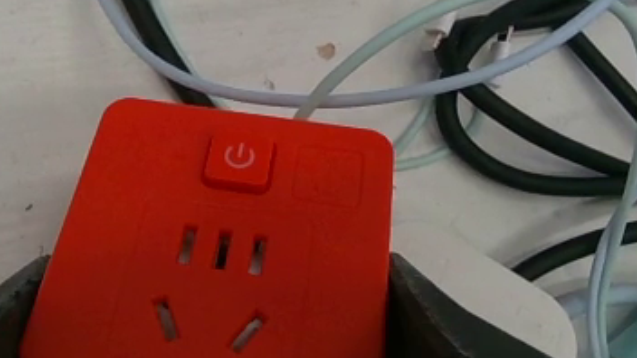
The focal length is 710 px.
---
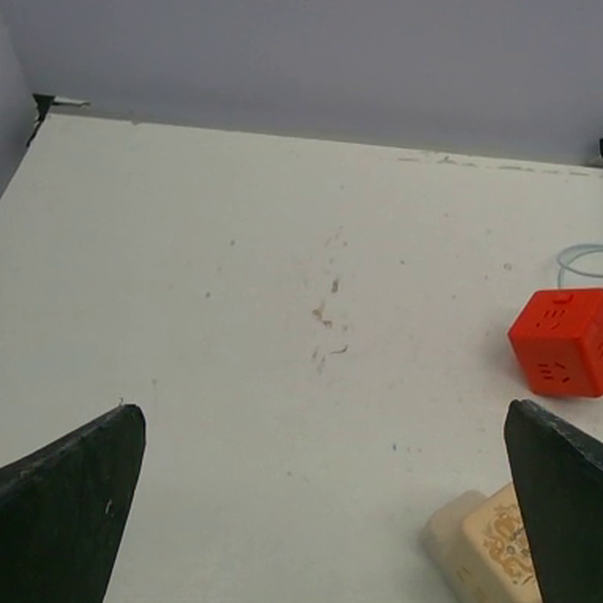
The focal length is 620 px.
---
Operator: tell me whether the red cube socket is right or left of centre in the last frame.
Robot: right
